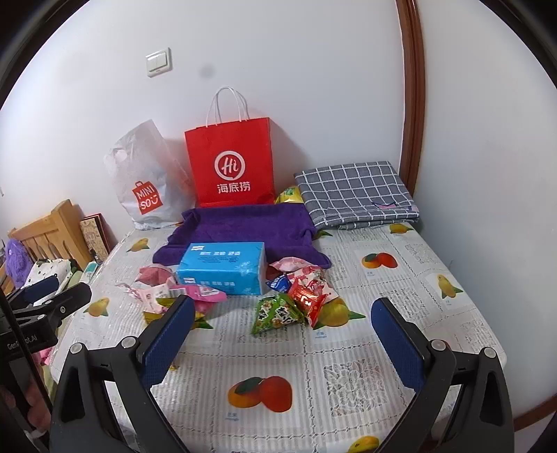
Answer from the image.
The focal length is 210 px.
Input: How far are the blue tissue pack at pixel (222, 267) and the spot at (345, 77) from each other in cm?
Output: about 62.8 centimeters
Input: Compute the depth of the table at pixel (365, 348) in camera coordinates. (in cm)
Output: about 26.3 centimeters
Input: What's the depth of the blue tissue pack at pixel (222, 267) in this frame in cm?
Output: about 35.1 centimeters
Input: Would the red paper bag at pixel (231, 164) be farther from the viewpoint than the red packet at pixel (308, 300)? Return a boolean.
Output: true
